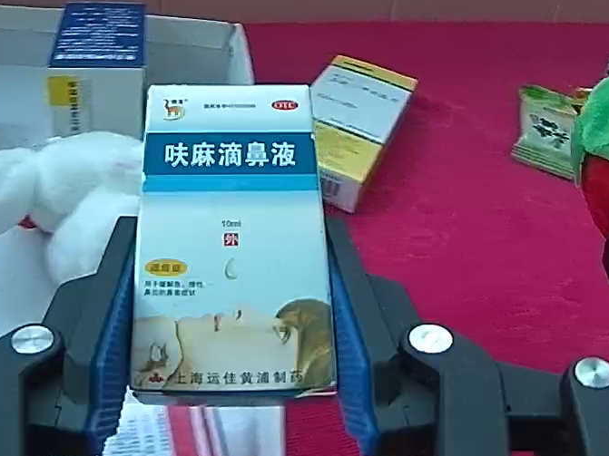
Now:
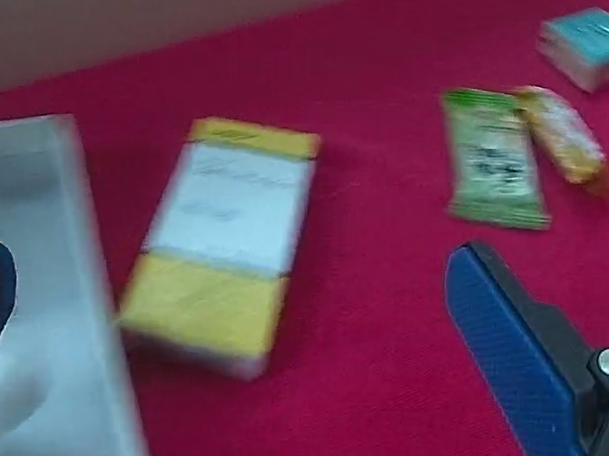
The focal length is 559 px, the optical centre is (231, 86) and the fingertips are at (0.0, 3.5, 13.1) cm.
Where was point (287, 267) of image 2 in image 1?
[387, 142]
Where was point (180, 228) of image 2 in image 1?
[315, 104]
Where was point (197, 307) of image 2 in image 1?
[320, 146]
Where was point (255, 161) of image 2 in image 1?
[372, 83]
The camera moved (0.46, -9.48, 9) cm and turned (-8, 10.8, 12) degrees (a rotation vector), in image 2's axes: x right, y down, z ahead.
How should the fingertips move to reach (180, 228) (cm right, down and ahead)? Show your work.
Match in image 1: (315, 104)
Lens distortion: small
With the camera's turn undone = (315, 104) rotated by (8, -10.8, -12) degrees = (204, 19)
Parallax in y = 19 - 228 = -209 px
Pixels from centre = 19 - 86 = -67 px
Depth = (focal length · move down - pixels from centre · move ahead) / parallax = (559 · (-9.48) - (-67) · 9) / (-209) = (-5299.32 - (-603)) / (-209) = -4696.32 / (-209) = 22.5 cm
Right of the camera ≈ -2.1 cm
Down from the camera ≈ 5.9 cm
Offset = (right, down, depth) - fingertips = (-2.1, 5.9, 22.5) - (0.0, 3.5, 13.1) = (-2.1, 2.4, 9.4) cm
Would the fingertips close on that exact spot? no
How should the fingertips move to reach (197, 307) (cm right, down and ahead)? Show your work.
Match in image 1: (320, 146)
Lens distortion: noticeable, but triangulation still works here
With the camera's turn undone = (320, 146) rotated by (8, -10.8, -12) degrees = (217, 59)
Parallax in y = 59 - 307 = -248 px
Pixels from centre = 59 - 86 = -27 px
Depth = (focal length · move down - pixels from centre · move ahead) / parallax = (559 · (-9.48) - (-27) · 9) / (-248) = (-5299.32 - (-243)) / (-248) = -5056.32 / (-248) = 20.4 cm
Right of the camera ≈ -1.3 cm
Down from the camera ≈ 8.6 cm
Offset = (right, down, depth) - fingertips = (-1.3, 8.6, 20.4) - (0.0, 3.5, 13.1) = (-1.3, 5.1, 7.3) cm
Would the fingertips close on that exact spot? no
